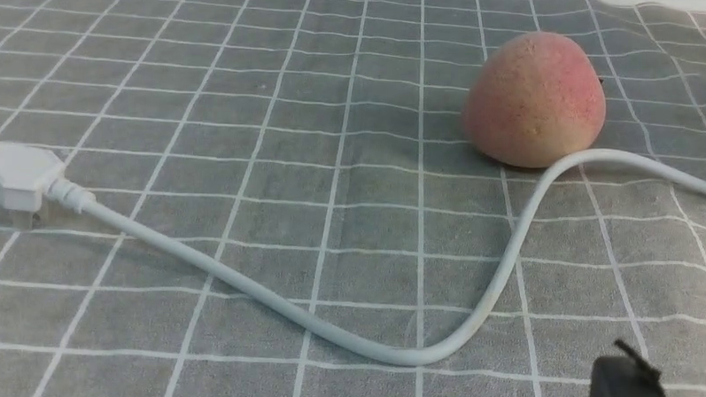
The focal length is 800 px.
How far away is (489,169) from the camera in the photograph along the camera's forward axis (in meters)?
0.45

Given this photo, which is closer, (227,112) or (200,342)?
(200,342)

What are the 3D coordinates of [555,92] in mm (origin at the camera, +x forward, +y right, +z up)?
(415, 106, 56)

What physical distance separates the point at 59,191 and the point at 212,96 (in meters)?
0.15

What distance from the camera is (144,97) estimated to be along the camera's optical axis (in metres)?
0.48

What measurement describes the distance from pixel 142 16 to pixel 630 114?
0.35 meters

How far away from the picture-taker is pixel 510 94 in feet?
1.38

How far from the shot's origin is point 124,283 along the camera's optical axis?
338mm

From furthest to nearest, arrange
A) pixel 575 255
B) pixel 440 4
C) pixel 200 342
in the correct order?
pixel 440 4, pixel 575 255, pixel 200 342

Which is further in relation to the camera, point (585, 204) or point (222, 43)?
point (222, 43)

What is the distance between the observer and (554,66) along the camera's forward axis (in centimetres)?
41.5

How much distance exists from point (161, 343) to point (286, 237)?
88 mm

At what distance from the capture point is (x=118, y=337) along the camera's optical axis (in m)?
0.31

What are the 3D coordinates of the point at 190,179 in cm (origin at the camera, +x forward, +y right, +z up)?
(41.2, -8.2, 1.0)

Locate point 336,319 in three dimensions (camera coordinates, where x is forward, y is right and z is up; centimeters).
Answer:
(33.3, -0.7, -5.0)

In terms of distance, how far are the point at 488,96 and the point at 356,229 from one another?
0.11 meters

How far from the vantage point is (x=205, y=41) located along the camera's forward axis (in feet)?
1.85

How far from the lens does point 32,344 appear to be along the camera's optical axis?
30.4 centimetres

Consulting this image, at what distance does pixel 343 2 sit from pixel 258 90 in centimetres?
19.5

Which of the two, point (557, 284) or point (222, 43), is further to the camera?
point (222, 43)

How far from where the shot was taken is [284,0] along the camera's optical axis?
2.152 ft

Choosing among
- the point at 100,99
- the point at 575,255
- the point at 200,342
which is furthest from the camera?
the point at 100,99

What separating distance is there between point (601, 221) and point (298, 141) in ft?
0.57
